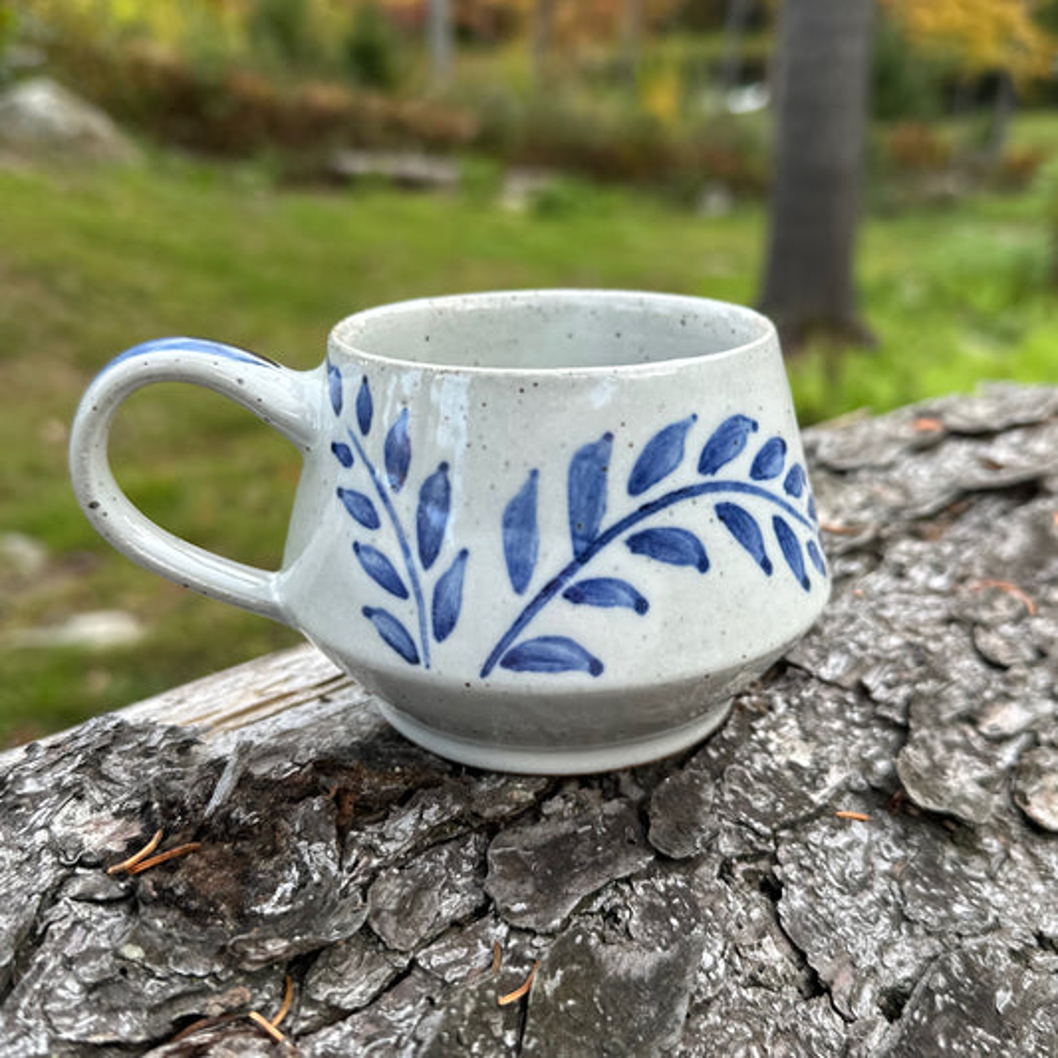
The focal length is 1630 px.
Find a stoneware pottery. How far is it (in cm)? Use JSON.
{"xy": [519, 517], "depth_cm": 27.4}
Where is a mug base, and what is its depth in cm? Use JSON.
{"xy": [554, 755], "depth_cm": 30.1}
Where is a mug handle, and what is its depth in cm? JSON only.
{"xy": [128, 519], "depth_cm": 30.2}
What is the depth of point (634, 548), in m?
0.276
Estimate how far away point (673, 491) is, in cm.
27.8
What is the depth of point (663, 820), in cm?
30.4
